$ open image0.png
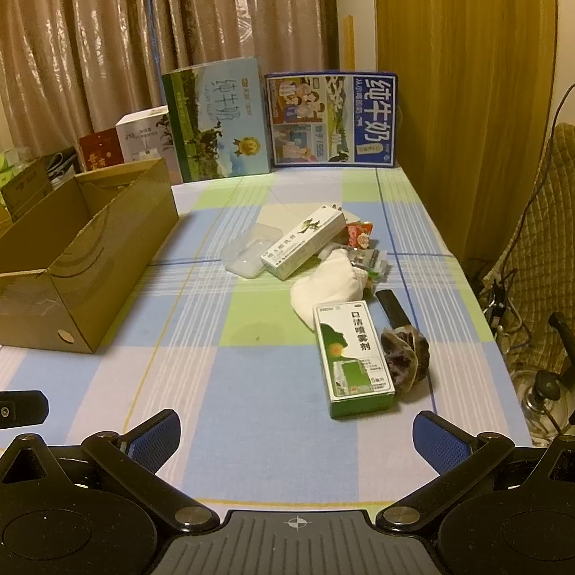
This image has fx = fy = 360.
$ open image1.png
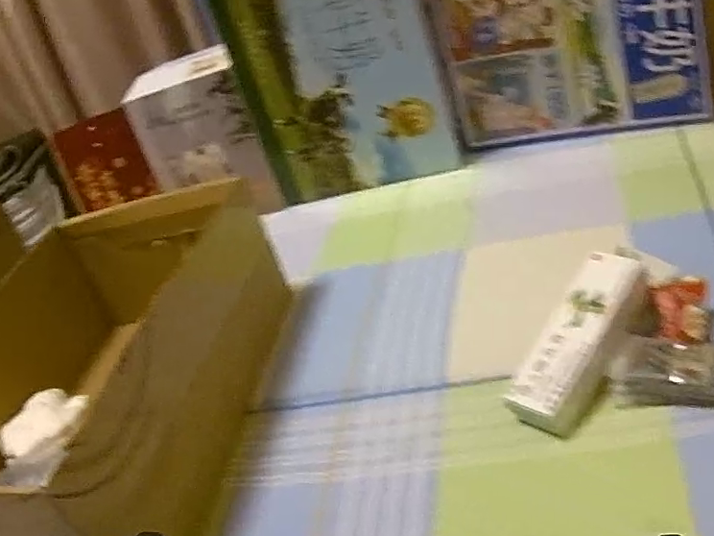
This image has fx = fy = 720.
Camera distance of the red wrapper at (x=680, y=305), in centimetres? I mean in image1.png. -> Around 45.6 cm
